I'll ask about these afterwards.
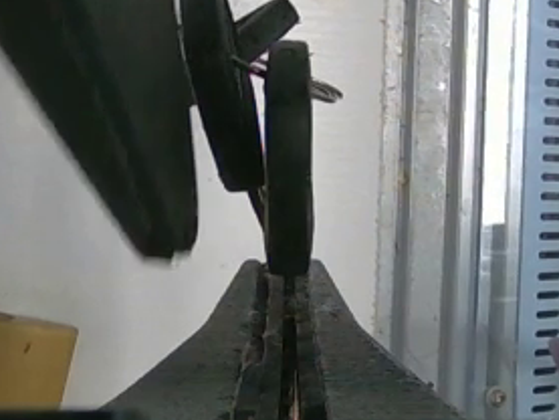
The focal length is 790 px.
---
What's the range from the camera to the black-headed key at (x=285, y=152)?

About 9.1 cm.

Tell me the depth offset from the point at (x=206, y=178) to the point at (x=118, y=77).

About -31.7 cm.

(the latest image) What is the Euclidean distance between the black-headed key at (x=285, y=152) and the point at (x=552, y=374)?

About 41.1 cm.

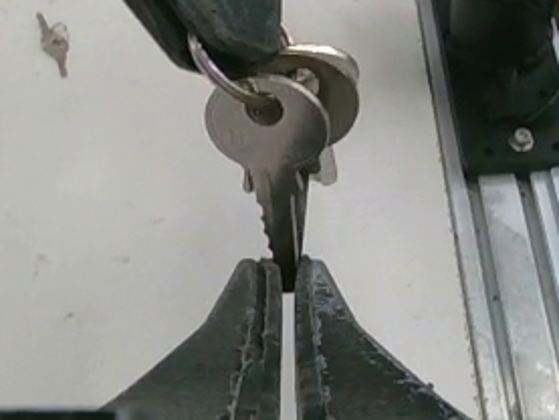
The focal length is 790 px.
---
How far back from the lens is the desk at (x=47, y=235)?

About 46.6 cm.

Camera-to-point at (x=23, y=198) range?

About 48.2 cm.

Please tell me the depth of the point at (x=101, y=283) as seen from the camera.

About 44.7 cm.

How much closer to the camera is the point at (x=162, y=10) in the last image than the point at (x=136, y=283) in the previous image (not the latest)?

25.1 cm.

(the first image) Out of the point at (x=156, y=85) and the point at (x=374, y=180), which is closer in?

The point at (x=156, y=85).

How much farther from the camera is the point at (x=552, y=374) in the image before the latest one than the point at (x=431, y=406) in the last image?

37.6 cm.

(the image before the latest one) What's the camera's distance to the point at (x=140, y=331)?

About 37.1 cm.

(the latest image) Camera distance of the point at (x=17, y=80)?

About 53.3 cm.

